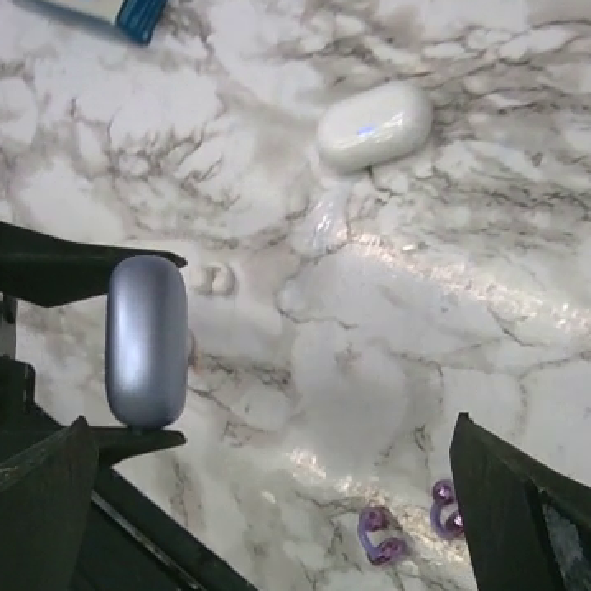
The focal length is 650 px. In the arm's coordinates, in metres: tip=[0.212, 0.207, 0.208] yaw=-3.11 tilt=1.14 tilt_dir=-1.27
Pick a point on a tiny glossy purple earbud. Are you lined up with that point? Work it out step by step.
Tiny glossy purple earbud: at (376, 519)
Spot straight below the gripper: (487, 456)
Offset right in the image ≈ -0.057 m
Offset up in the image ≈ -0.030 m
Image right, in the arm's axes = (cos(yaw), sin(yaw)) = (cos(-3.11), sin(-3.11)) = (-1.000, -0.032)
Image up, in the arm's axes = (-sin(yaw), cos(yaw)) = (0.032, -1.000)
Move = offset right · image right + offset up · image up = -0.057 · (-1.000, -0.032) + (-0.030) · (0.032, -1.000) = (0.056, 0.032) m
Target = tip + move = (0.212, 0.207) + (0.056, 0.032) = (0.268, 0.239) m
Length of the move = √(0.056² + 0.032²) = 0.064 m
Lined up (within 0.02 m)? 0.064 ≥ 0.02, so no
